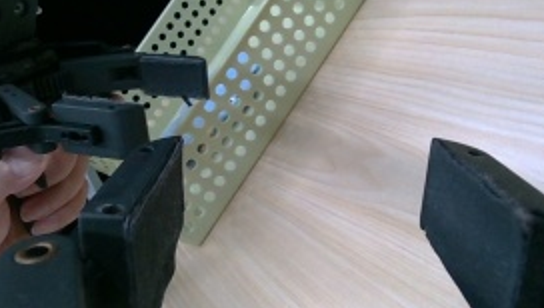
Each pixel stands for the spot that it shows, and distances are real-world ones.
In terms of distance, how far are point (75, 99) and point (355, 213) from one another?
17.9 centimetres

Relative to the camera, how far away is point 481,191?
71mm

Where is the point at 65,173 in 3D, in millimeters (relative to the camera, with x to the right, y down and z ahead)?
(-114, 10, 236)

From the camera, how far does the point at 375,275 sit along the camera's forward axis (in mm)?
250

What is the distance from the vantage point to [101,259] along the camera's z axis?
0.07m

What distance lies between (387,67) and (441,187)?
25.4 cm

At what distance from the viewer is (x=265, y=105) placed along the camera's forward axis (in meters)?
0.36

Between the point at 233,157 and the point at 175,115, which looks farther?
the point at 175,115

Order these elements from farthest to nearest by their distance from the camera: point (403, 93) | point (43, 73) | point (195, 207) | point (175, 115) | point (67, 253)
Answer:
point (175, 115) → point (195, 207) → point (403, 93) → point (43, 73) → point (67, 253)

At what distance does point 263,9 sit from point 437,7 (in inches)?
5.05

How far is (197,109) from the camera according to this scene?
31.9 cm

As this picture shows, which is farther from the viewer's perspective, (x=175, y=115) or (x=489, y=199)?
(x=175, y=115)

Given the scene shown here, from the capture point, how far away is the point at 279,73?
13.90 inches

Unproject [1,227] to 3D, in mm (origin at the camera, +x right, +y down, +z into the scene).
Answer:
(-150, 40, 238)

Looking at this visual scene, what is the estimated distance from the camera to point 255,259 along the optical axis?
1.050 feet

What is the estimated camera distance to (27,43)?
231mm

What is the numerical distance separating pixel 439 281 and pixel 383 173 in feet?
0.25

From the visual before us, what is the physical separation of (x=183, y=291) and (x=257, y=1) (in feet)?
1.13

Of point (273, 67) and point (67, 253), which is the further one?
point (273, 67)

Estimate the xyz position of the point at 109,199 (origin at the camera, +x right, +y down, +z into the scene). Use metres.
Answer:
(-0.027, 0.007, 0.072)

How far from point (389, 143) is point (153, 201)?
233 millimetres

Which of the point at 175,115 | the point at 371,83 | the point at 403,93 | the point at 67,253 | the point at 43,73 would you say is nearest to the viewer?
the point at 67,253

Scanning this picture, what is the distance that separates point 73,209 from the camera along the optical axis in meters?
0.26
